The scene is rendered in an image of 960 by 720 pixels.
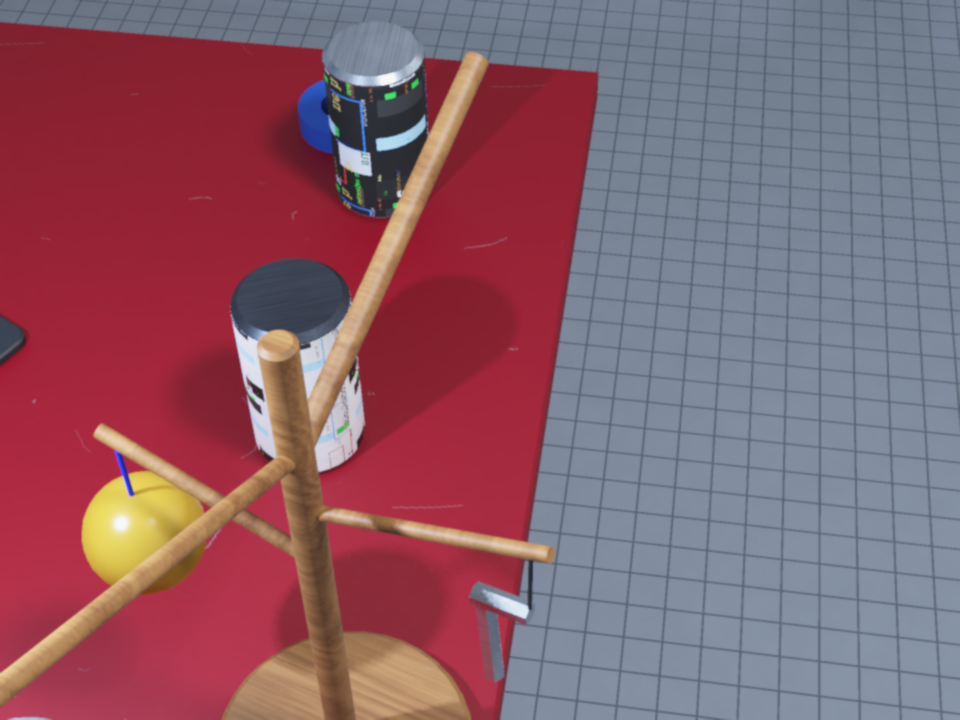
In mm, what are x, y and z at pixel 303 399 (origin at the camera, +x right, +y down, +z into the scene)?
(-66, 15, 560)

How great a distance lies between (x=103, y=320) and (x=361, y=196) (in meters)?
0.19

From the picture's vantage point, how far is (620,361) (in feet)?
6.00

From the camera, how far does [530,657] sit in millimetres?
1559

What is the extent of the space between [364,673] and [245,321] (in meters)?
0.20

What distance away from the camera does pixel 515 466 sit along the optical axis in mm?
901

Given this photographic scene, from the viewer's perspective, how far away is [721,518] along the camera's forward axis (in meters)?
1.67

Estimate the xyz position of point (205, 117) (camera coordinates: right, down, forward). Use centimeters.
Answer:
(-20.4, -18.0, 111.9)

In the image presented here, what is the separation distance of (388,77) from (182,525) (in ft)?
1.25

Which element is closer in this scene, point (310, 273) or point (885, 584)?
point (310, 273)

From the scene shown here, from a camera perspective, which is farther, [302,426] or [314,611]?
[314,611]

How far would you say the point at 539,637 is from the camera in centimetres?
157.5

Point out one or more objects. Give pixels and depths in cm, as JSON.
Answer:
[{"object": "can", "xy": [375, 113], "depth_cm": 97.0}]

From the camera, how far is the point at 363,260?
1.02m

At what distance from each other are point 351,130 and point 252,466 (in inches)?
9.25

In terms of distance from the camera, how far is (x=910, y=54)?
221.8cm

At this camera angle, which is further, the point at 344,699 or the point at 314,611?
the point at 344,699

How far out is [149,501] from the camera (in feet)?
2.22
